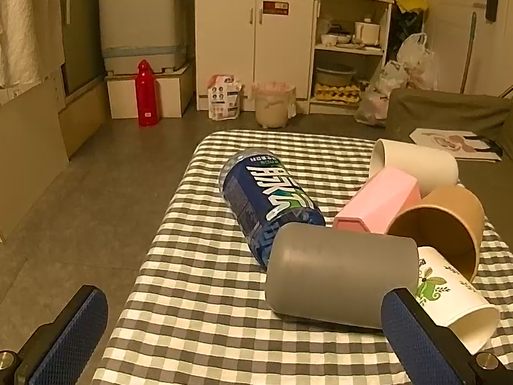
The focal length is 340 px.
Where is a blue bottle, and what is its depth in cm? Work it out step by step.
Pixel: (260, 191)
Edge pixels: (237, 221), (294, 179)
Size in the image = sqrt((294 - 237)^2 + (221 - 179)^2) = 71 px
True size: about 6.1 cm
Distance from the camera = focal length * true size / size in the image = 340 * 6.1 / 71 = 29.2 cm
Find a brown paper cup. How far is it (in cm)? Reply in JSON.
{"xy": [457, 208], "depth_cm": 22.4}
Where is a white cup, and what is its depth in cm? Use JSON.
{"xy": [447, 297], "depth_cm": 18.0}
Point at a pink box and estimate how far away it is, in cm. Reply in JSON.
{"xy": [393, 188], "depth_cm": 30.0}
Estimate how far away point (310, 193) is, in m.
0.396
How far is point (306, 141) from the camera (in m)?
0.520
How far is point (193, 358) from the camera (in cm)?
21.3
